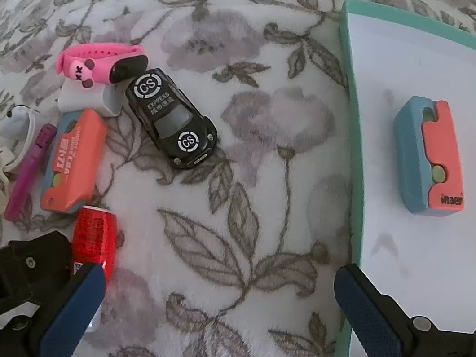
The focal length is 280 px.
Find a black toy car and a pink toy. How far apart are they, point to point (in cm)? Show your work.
Black toy car: at (184, 135), depth ≈ 15.0 cm
Pink toy: at (89, 62), depth ≈ 14.1 cm
Gap across the image ≈ 7.4 cm
Depth gap = 15.0 - 14.1 = 0.9 cm
Total distance = √(gap across the image² + depth gap²) = √(7.4² + 0.9²) = 7.5 cm
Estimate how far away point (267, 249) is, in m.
0.143
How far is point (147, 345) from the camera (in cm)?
13.7
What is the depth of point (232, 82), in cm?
17.4
